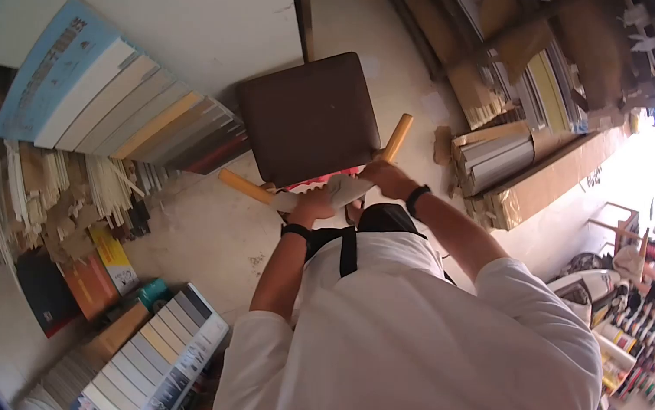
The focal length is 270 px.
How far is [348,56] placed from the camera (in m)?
0.861

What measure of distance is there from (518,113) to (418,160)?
0.638 meters

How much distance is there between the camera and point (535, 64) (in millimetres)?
602

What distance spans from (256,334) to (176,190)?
1.298m

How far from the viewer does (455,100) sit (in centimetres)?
124.0

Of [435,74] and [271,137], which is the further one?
[435,74]

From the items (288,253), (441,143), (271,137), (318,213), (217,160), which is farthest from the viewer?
(441,143)

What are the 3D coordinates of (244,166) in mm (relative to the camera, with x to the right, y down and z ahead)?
(-433, -197, 1325)

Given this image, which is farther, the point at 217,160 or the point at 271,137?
the point at 217,160

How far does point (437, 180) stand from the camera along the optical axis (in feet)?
4.559

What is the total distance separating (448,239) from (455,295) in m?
0.148

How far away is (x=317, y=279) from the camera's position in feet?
1.695

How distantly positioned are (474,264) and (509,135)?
3.846 ft

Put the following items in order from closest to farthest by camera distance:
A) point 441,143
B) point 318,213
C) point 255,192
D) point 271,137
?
1. point 318,213
2. point 255,192
3. point 271,137
4. point 441,143

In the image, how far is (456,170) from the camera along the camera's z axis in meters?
1.278

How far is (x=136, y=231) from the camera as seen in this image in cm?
135.7

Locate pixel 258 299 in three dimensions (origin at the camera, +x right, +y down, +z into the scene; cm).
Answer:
(-11.6, 15.8, 41.6)

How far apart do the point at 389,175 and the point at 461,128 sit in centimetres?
94.3

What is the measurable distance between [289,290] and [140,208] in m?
1.374

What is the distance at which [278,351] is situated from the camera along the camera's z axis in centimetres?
28.9

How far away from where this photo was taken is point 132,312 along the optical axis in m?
1.032

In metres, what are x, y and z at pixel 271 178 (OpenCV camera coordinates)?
(-0.200, -0.093, 0.942)

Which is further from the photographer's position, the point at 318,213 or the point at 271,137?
the point at 271,137
